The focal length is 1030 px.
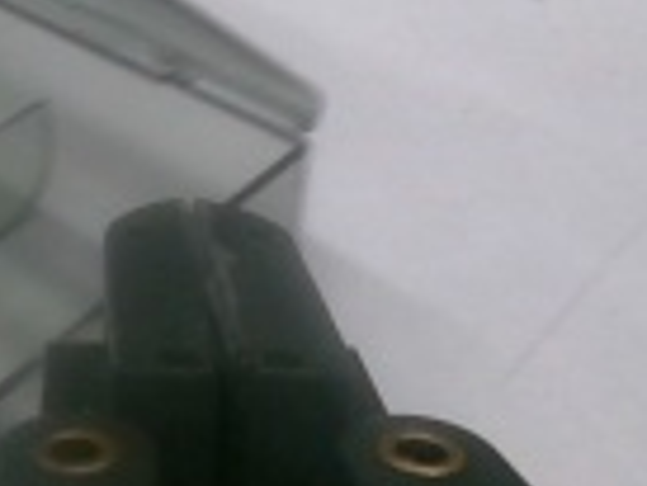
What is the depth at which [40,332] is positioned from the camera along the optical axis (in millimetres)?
185

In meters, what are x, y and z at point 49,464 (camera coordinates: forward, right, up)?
(0.066, -0.018, -0.015)

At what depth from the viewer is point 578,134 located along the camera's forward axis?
241mm

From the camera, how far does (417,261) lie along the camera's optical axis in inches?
8.17

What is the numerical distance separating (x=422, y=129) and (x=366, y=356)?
6.9 centimetres

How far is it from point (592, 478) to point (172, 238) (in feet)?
0.328

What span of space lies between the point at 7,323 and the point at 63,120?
62mm

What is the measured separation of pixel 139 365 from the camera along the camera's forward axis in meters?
0.078

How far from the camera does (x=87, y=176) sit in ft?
0.712

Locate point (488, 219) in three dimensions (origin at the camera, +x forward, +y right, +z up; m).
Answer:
(0.218, 0.032, 0.005)

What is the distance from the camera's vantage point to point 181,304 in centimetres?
8.8

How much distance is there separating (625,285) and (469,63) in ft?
0.245

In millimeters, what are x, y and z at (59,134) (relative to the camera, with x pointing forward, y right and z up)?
(226, -60, 25)

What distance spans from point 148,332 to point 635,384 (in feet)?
0.417

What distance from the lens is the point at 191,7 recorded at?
0.271m

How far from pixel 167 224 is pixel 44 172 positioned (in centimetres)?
11.8

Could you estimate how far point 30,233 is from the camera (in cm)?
20.3

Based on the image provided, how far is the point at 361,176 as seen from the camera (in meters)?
0.224
